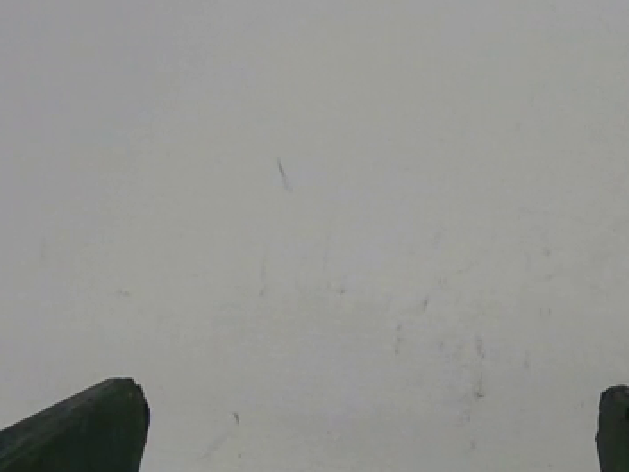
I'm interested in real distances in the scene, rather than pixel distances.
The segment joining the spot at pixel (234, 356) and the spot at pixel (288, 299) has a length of 3.3cm.
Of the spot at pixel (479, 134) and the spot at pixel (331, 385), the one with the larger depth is the spot at pixel (479, 134).
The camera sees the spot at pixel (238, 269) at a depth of 33.6cm.
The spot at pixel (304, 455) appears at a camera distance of 29.3cm.
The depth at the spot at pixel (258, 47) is 40.2cm.
